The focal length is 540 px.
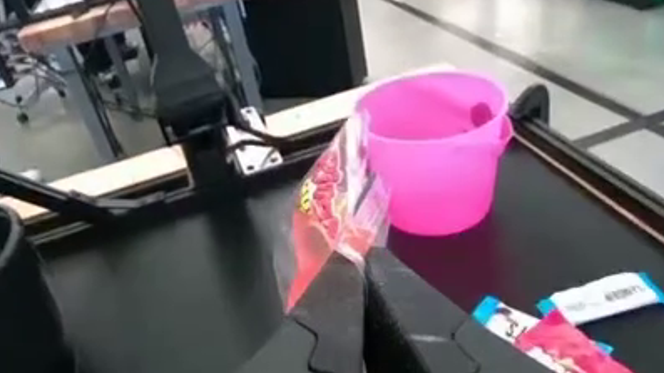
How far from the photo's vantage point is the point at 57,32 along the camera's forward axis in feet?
6.070

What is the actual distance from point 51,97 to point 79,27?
191.6cm

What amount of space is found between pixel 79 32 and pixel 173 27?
4.992ft

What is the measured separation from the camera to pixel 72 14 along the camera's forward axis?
1.899 m

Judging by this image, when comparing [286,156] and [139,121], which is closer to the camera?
[286,156]

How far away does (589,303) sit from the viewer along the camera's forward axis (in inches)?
16.90

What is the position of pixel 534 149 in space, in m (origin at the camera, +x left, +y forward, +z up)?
(-0.230, 0.631, 0.042)

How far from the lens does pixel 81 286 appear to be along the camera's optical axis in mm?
572

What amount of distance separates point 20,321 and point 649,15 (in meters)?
3.469

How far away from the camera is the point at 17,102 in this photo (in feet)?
11.036

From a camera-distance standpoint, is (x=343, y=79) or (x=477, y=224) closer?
(x=477, y=224)

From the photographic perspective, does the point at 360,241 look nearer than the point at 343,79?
Yes

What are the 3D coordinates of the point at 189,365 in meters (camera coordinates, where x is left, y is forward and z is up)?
(0.121, 0.456, -0.152)

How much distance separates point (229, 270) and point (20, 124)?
3.222 meters

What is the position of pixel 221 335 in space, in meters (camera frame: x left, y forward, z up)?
(0.099, 0.479, -0.132)

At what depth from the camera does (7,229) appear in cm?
47.1

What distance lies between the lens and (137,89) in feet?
10.015

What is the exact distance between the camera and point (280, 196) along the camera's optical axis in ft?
2.133

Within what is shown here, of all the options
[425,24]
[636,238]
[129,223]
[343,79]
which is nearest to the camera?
[636,238]

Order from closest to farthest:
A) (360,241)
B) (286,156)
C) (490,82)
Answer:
(360,241), (490,82), (286,156)

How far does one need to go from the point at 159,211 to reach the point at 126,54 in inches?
108.47

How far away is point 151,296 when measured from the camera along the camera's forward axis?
539 mm

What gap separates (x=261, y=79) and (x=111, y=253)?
2.433 meters
